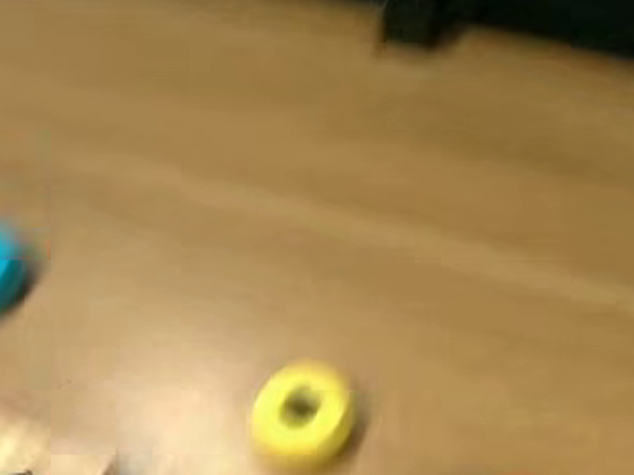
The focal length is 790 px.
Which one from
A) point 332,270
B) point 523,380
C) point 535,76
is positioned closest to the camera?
point 523,380

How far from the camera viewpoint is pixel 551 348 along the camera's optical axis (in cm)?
41.6

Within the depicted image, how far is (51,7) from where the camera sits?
0.679 metres

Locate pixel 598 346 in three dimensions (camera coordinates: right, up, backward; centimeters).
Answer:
(15.3, -5.9, -41.4)

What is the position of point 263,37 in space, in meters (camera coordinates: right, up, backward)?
(-0.041, 0.158, -0.634)

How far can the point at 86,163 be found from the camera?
54.1cm

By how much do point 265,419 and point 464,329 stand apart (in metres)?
0.121

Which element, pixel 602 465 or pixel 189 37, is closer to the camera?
pixel 602 465

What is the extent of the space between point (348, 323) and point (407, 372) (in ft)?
0.149

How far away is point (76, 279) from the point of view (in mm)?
472

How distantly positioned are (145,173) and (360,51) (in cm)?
19.6

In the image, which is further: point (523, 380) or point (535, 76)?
point (535, 76)

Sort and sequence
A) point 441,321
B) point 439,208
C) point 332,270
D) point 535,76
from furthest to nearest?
point 535,76 > point 439,208 > point 332,270 > point 441,321

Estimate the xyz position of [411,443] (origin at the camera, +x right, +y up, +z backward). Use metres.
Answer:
(0.047, -0.101, -0.385)

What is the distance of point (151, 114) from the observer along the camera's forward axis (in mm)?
573

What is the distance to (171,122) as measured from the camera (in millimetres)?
566

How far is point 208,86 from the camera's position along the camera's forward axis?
59.4 cm

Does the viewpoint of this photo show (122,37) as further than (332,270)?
Yes

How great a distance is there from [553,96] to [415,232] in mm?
176

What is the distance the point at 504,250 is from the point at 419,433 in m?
0.134

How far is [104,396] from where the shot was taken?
41.6 cm

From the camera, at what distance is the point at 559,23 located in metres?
0.698

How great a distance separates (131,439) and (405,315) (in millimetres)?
154
